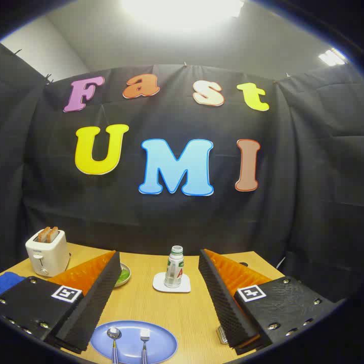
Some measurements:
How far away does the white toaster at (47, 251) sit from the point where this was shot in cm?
About 31.5 centimeters.

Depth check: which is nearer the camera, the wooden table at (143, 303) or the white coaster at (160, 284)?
The wooden table.

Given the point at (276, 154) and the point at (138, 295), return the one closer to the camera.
The point at (138, 295).

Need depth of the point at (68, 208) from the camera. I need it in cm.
About 65.7 centimeters.

